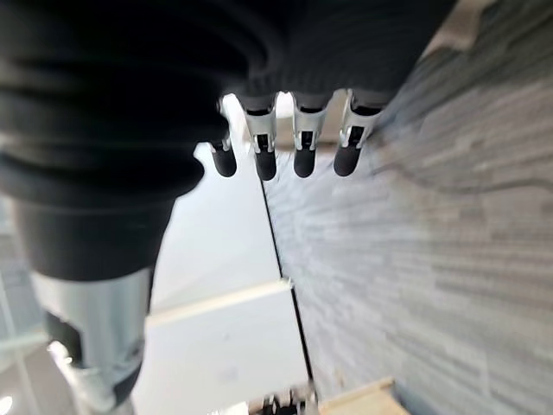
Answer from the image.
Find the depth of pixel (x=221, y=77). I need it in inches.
2.6 inches.
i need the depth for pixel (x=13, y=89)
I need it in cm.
5.3 centimeters.
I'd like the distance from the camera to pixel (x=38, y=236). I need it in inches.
2.5 inches.
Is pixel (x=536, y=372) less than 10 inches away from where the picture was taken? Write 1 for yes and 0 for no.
0
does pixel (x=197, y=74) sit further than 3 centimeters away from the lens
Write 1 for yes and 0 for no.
1
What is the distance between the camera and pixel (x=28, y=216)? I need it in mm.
62 millimeters.
